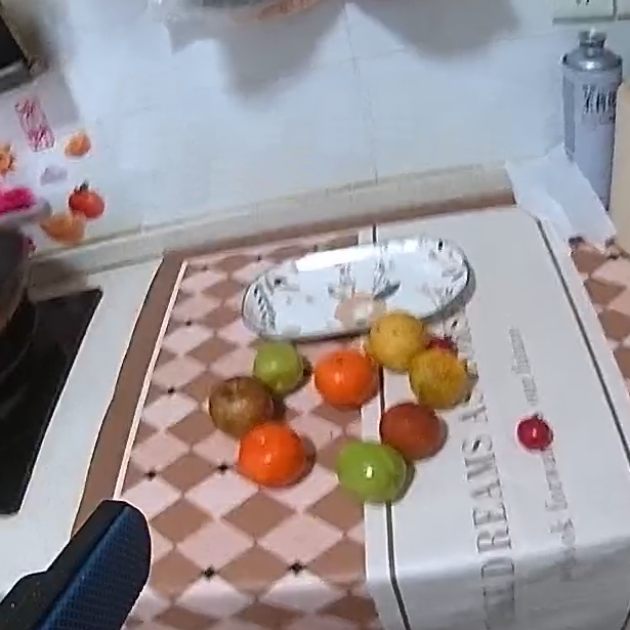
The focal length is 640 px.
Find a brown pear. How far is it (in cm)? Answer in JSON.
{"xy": [238, 406], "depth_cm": 61.2}
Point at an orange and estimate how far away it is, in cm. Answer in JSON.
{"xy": [271, 452], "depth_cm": 57.5}
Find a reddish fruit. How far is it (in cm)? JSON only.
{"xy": [410, 429], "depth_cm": 57.9}
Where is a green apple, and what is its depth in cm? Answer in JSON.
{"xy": [371, 470], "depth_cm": 54.4}
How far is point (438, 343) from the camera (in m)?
0.674
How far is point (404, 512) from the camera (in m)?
0.551
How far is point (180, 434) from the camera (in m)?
0.654
